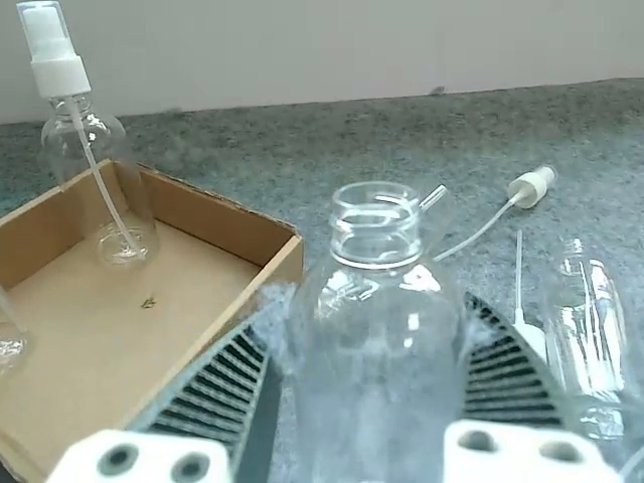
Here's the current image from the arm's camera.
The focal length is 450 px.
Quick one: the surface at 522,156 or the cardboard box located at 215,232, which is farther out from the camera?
The surface at 522,156.

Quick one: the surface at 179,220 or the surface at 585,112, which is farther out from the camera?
The surface at 585,112.

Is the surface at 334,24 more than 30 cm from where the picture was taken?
Yes.

